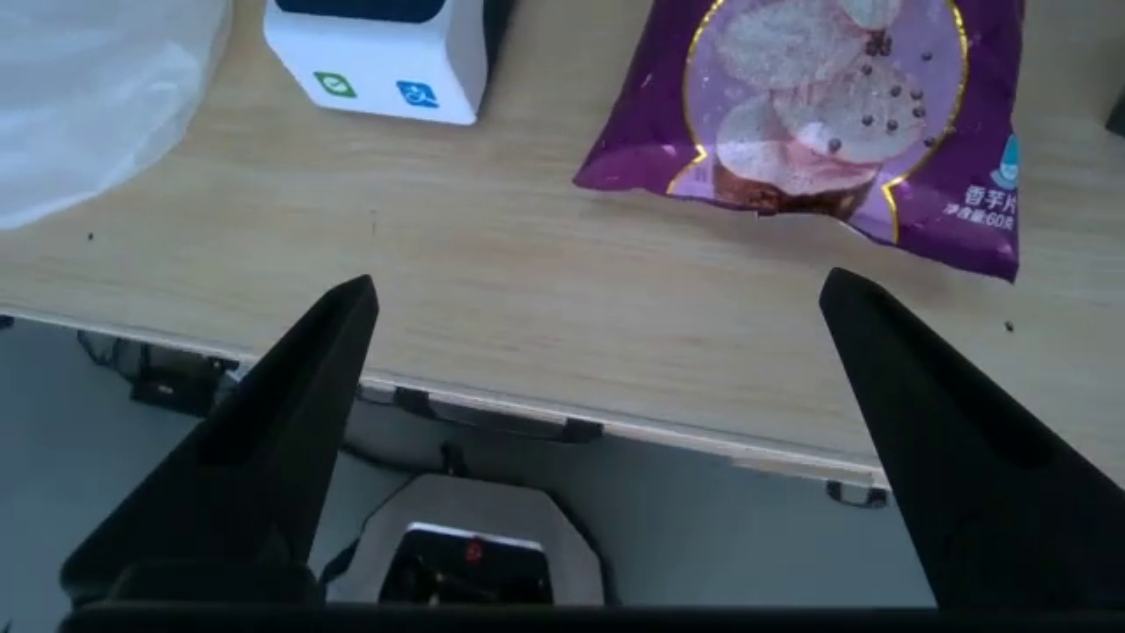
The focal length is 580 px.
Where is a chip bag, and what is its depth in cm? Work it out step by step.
Pixel: (827, 106)
Opposite edges: (601, 131), (1014, 140)
Size in the image = √((1014 - 601)² + (140 - 131)²) = 413 px
Real size ≈ 16.4 cm
Distance = focal length · real size / size in the image = 580 · 16.4 / 413 = 23.0 cm
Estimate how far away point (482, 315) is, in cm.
26.5
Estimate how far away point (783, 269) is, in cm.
25.3
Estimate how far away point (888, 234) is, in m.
0.239
